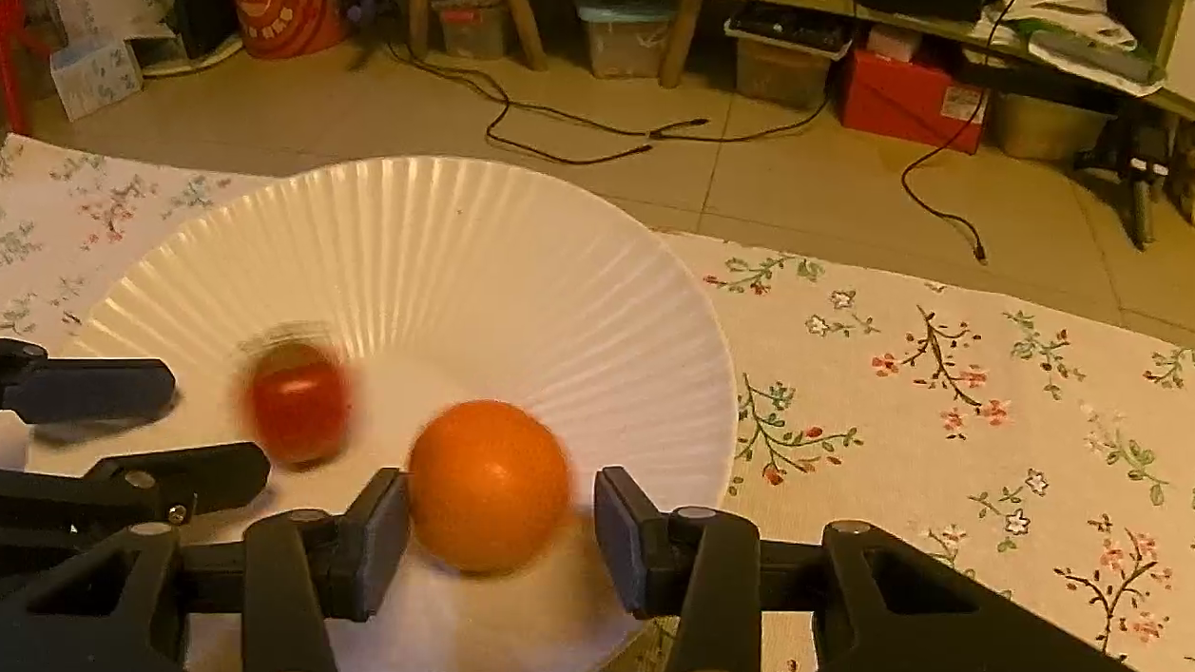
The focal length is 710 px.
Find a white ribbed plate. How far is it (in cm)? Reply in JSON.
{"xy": [460, 279], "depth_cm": 24.6}
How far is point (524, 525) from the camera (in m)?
0.142
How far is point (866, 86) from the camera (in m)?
0.875
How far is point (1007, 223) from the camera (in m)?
0.758
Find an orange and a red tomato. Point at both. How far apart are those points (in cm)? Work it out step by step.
Orange: at (487, 469), depth ≈ 14.1 cm
Red tomato: at (297, 400), depth ≈ 19.0 cm
Gap across the image ≈ 5.4 cm
Depth gap = 19.0 − 14.1 = 4.9 cm
Total distance = √(gap across the image² + depth gap²) = √(5.4² + 4.9²) = 7.3 cm
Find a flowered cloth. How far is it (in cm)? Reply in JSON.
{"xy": [1078, 464], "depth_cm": 17.8}
